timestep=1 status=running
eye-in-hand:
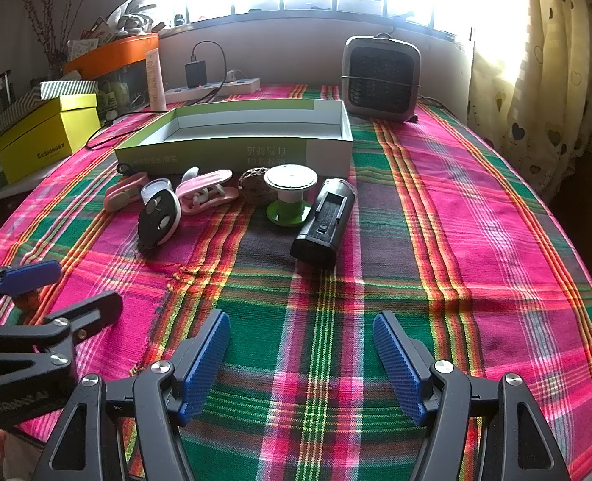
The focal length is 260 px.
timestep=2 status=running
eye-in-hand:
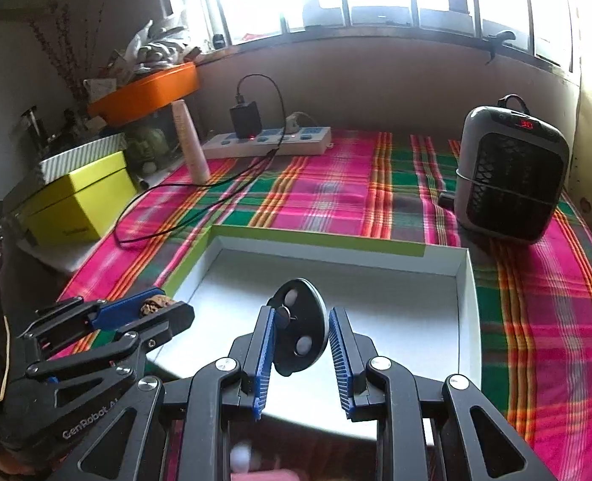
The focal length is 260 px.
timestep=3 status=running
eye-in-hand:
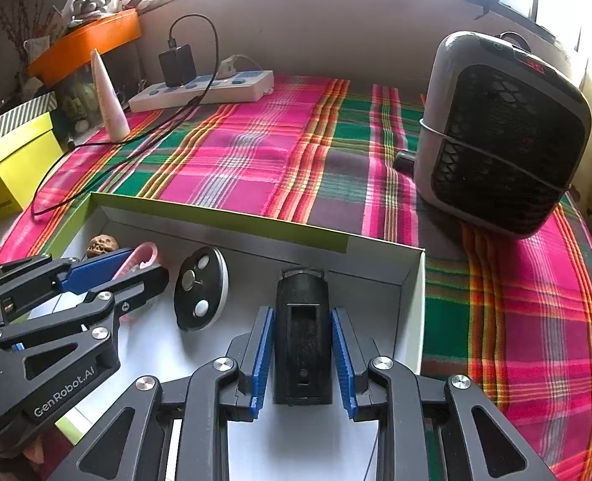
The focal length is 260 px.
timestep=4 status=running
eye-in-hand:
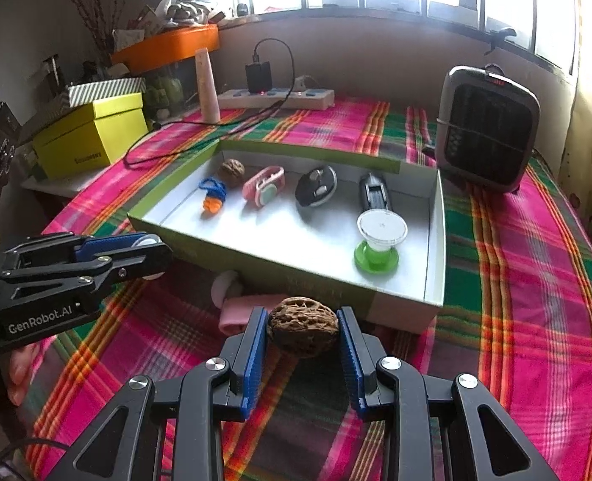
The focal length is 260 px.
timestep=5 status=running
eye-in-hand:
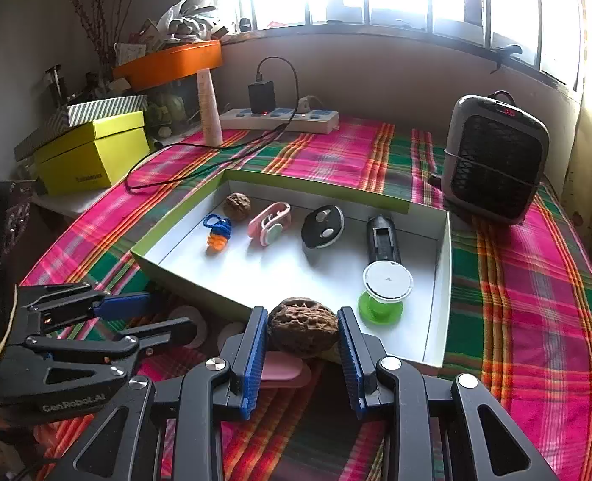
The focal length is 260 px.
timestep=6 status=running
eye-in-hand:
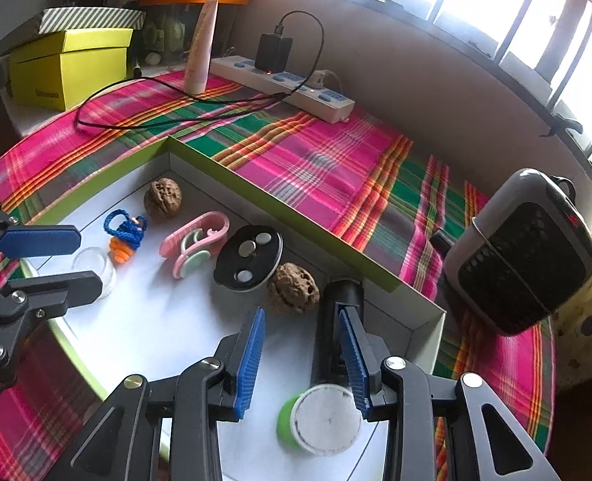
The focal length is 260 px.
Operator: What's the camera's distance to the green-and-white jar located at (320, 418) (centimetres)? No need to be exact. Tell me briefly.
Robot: The camera is 9 centimeters from the green-and-white jar located at (320, 418).
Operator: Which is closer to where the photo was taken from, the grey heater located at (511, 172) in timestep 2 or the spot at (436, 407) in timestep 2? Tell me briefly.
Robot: The spot at (436, 407) in timestep 2 is nearer the lens.
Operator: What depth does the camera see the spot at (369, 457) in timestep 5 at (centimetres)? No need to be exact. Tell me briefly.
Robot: Somewhere near 11 centimeters.
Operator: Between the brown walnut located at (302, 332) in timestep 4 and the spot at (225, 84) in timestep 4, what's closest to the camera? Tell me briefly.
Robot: The brown walnut located at (302, 332) in timestep 4 sits closer.
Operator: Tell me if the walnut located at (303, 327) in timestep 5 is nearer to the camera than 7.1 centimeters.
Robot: no
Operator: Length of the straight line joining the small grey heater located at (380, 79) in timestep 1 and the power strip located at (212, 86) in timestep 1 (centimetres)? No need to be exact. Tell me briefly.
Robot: It comes to 38 centimeters.
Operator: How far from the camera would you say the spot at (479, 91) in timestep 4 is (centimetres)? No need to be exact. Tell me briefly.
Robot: The depth is 18 centimeters.
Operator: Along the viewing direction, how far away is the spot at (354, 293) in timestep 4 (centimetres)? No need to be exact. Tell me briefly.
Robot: Maybe 14 centimeters.
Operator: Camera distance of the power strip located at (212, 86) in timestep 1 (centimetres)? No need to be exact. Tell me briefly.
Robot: Roughly 50 centimeters.
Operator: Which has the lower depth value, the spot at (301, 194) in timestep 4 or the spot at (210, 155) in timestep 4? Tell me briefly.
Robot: The spot at (301, 194) in timestep 4.
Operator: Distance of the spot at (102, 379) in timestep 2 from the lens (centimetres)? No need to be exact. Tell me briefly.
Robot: Somewhere near 7 centimeters.
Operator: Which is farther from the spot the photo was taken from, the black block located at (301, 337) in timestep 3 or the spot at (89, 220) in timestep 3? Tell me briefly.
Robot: That's the spot at (89, 220) in timestep 3.
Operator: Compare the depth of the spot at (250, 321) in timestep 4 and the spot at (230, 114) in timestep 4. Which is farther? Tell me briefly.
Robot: That would be the spot at (230, 114) in timestep 4.
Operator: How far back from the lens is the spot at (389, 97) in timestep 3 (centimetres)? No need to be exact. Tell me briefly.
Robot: About 32 centimeters.
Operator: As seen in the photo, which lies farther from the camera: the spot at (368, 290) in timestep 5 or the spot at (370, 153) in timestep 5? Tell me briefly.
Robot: The spot at (370, 153) in timestep 5, by depth.
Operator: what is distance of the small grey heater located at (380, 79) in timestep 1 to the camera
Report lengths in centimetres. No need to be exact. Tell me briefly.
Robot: It's about 32 centimeters away.
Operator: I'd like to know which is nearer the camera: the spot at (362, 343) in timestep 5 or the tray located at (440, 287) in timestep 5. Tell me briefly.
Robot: The spot at (362, 343) in timestep 5 is nearer.
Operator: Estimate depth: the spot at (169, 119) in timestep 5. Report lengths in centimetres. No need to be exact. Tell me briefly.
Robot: 53 centimeters or so.
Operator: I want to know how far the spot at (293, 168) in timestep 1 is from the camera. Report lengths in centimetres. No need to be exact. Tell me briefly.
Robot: 17 centimeters.
